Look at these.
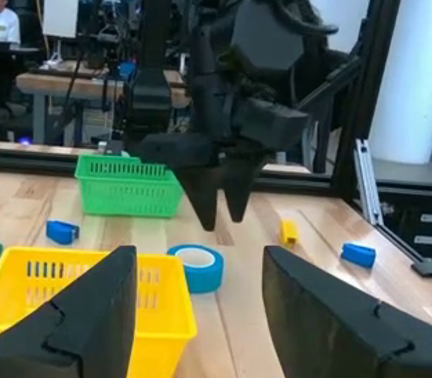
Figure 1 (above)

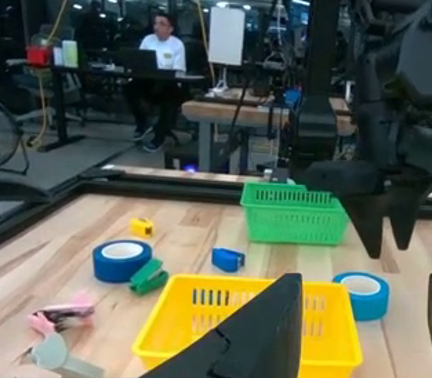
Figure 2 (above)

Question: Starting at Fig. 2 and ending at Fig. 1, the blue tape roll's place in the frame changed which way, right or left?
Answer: left

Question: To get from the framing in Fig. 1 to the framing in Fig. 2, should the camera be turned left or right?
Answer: left

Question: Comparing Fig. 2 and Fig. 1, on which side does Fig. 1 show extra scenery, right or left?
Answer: right

